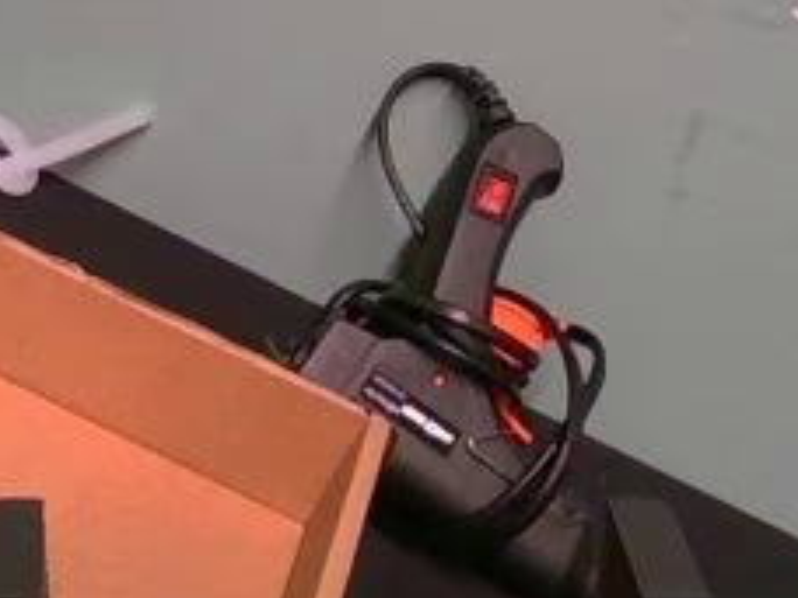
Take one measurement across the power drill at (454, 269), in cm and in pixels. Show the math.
Actual size ≈ 13.4 cm
Opposite edges: (444, 546), (462, 67)
Size in pixels = sqrt((462 - 444)^2 + (546 - 67)^2) = 479 px
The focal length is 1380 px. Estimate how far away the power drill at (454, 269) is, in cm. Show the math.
Distance from the camera = focal length * actual size / size in pixels = 1380 * 13.4 / 479 = 38.6 cm
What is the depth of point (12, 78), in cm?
45.2
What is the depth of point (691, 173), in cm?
39.4
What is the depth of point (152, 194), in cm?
45.1
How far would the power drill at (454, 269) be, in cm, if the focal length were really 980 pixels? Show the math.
Distance from the camera = focal length * actual size / size in pixels = 980 * 13.4 / 479 = 27.4 cm
